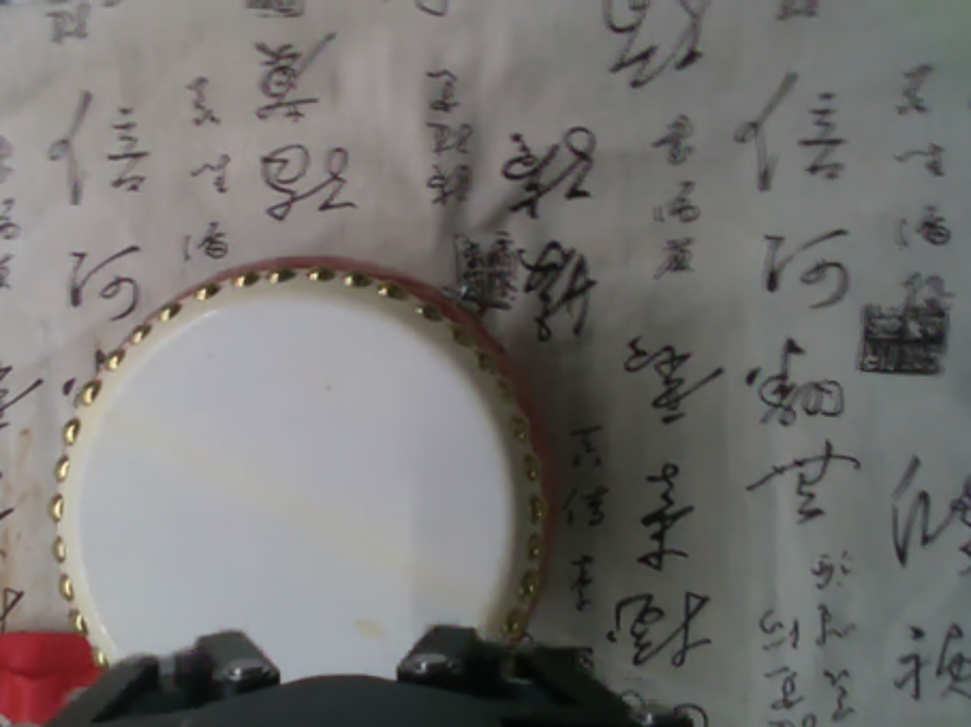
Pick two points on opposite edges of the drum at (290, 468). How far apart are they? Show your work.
Physical size: about 16.1 cm
Opposite edges: (55, 474), (541, 463)
Size in pixels = sqrt((541 - 55)^2 + (474 - 463)^2) = 486 px
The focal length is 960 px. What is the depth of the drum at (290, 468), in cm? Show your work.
Depth = focal length * physical size / size in pixels = 960 * 16.1 / 486 = 31.8 cm
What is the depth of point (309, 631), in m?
0.310
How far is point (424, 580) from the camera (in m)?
0.307
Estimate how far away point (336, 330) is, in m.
0.312
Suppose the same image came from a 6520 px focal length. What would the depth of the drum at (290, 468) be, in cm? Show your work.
Depth = focal length * physical size / size in pixels = 6520 * 16.1 / 486 = 216.0 cm
